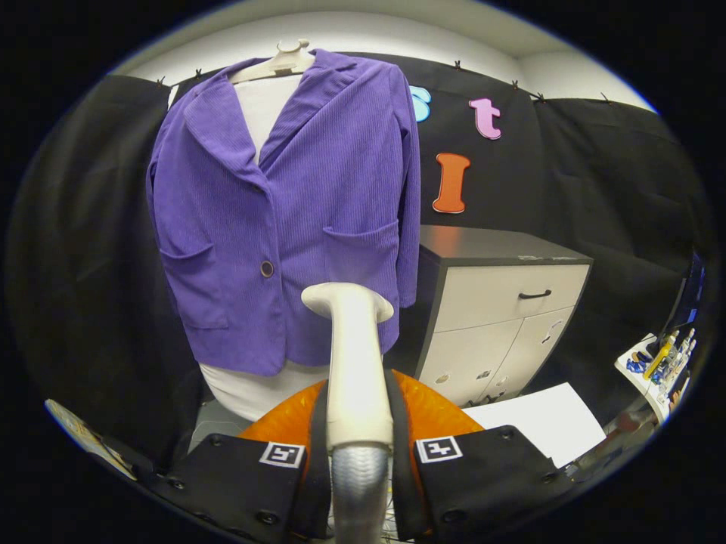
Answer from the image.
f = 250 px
Operator: Report the depth value at the purple corduroy jacket seen at (x=293, y=212).
Robot: ~0.323m
Operator: Report the depth value at the spot at (x=301, y=131).
Robot: ~0.291m
Operator: Report the depth value at the cabinet seen at (x=513, y=303).
Robot: ~0.470m
Operator: Report the depth value at the spot at (x=413, y=126).
Robot: ~0.335m
Operator: Report the depth value at the spot at (x=509, y=168).
Robot: ~1.013m
Operator: Report the depth value at the spot at (x=247, y=366).
Robot: ~0.374m
Operator: Judge whether the spot at (x=563, y=251) lies more than 0.4m away from the camera. Return a boolean.
Robot: True
